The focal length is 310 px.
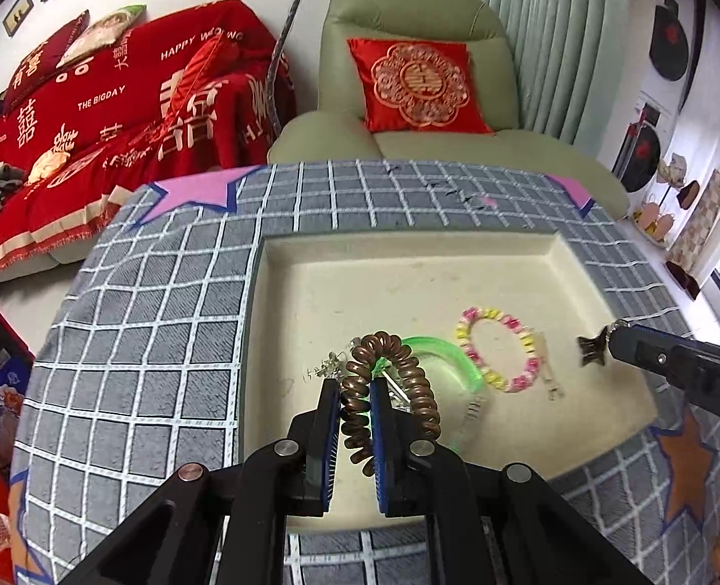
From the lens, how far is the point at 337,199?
1.116 ft

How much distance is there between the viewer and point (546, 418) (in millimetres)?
175

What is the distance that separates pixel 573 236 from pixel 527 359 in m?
0.24

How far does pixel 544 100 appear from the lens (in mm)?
897

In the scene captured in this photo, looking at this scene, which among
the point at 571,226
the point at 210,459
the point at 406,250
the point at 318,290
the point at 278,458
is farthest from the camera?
the point at 571,226

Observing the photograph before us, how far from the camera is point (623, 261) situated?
0.31m

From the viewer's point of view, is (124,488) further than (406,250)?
No

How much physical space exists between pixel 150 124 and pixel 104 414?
47.83 inches

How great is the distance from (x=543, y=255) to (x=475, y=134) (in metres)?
0.73

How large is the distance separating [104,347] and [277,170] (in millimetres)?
310

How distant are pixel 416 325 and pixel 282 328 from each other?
0.319 ft

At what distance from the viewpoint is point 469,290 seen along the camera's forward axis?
25.3cm

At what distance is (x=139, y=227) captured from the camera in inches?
12.08

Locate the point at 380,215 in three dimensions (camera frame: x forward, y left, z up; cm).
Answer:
(32.1, -2.2, 8.1)

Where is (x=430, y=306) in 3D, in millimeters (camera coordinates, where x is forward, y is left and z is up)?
(239, -55, -11)

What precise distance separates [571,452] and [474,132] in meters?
0.95

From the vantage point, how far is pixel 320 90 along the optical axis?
0.94 metres

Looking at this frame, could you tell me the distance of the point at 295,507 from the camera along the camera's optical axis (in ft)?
0.19

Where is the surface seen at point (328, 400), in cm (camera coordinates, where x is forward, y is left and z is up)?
(9.7, 1.0, -3.5)

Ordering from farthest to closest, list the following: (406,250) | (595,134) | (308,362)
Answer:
(595,134), (406,250), (308,362)

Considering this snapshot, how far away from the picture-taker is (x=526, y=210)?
36.1cm

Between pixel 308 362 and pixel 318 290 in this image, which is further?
pixel 318 290

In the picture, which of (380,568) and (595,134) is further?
(595,134)
